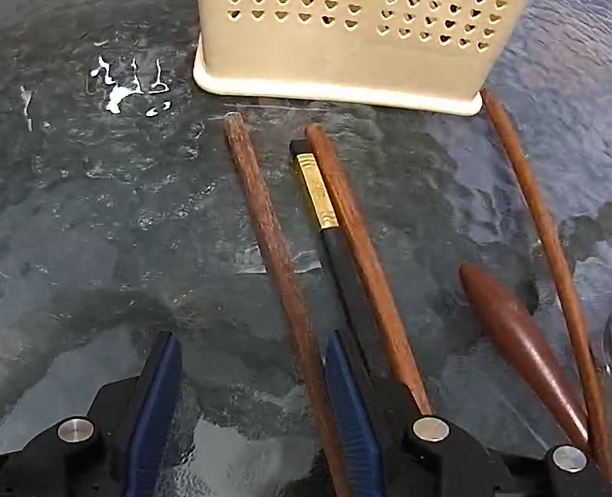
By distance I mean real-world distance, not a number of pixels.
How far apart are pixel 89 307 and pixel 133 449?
70mm

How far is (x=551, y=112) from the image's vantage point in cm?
22.6

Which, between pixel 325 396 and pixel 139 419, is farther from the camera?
pixel 325 396

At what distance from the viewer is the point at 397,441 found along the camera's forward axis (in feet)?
0.269

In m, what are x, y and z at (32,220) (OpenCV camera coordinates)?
(-0.095, -0.009, 0.146)

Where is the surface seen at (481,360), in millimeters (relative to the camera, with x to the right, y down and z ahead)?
(57, 37, 144)

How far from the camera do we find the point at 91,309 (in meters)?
0.134

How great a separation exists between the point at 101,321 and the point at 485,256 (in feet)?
0.437

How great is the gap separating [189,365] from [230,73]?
4.65 inches

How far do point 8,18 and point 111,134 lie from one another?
0.437 ft

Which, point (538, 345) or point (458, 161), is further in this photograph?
point (458, 161)

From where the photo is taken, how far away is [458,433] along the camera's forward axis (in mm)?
81

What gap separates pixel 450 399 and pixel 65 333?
0.388 ft

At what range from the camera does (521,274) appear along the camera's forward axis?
0.165 m

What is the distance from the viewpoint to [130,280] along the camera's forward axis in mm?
141

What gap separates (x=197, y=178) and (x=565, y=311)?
0.455ft

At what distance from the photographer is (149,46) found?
8.05 inches

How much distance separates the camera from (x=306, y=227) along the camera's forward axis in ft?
0.530

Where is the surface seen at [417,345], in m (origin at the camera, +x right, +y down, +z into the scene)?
(0.035, 0.031, 0.144)

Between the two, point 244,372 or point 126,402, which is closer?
point 126,402

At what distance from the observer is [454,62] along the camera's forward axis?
0.182 meters

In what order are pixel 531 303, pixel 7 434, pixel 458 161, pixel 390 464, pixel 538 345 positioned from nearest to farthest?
pixel 390 464 < pixel 7 434 < pixel 538 345 < pixel 531 303 < pixel 458 161

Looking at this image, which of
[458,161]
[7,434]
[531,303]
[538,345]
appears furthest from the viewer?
[458,161]
